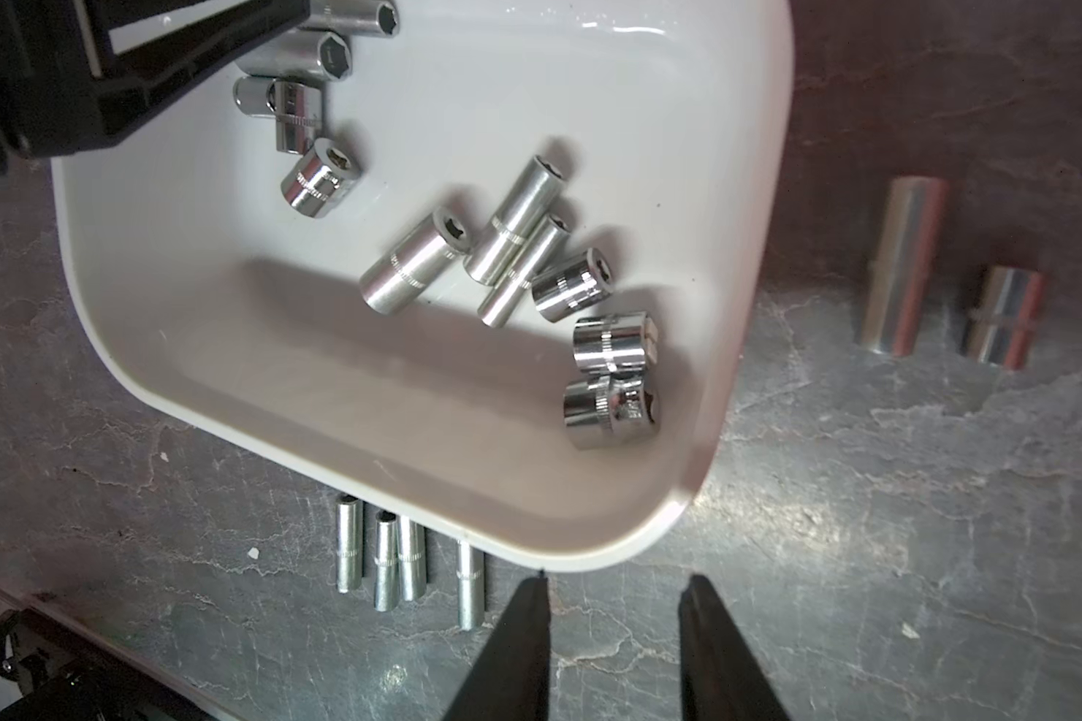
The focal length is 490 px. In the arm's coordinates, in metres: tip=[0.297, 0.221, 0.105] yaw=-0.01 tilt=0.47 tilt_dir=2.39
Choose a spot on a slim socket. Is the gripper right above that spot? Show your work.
Slim socket: pixel (550, 234)
Spot straight below the gripper: (655, 524)
Error right in the image: about -0.055 m
Error up in the image: about 0.068 m
Image right, in the arm's axes = (cos(yaw), sin(yaw)) = (cos(-0.01), sin(-0.01)) = (1.000, -0.010)
Image up, in the arm's axes = (-sin(yaw), cos(yaw)) = (0.010, 1.000)
Move = error right * image right + error up * image up = -0.055 * (1.000, -0.010) + 0.068 * (0.010, 1.000) = (-0.054, 0.069) m
Goal = tip + move = (0.297, 0.221) + (-0.054, 0.069) = (0.243, 0.290) m
Length of the move = sqrt((-0.054)^2 + 0.069^2) = 0.088 m
Lined up (within 0.02 m)? 0.088 >= 0.02, so no
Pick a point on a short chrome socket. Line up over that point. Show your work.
Short chrome socket: pixel (326, 170)
Spot straight below the gripper: (655, 524)
Error right in the image: about -0.156 m
Error up in the image: about 0.093 m
Image right, in the arm's axes = (cos(yaw), sin(yaw)) = (cos(-0.01), sin(-0.01)) = (1.000, -0.010)
Image up, in the arm's axes = (-sin(yaw), cos(yaw)) = (0.010, 1.000)
Move = error right * image right + error up * image up = -0.156 * (1.000, -0.010) + 0.093 * (0.010, 1.000) = (-0.155, 0.095) m
Goal = tip + move = (0.297, 0.221) + (-0.155, 0.095) = (0.142, 0.316) m
Length of the move = sqrt((-0.155)^2 + 0.095^2) = 0.182 m
Lined up before the move (within 0.02 m)? 0.182 >= 0.02, so no
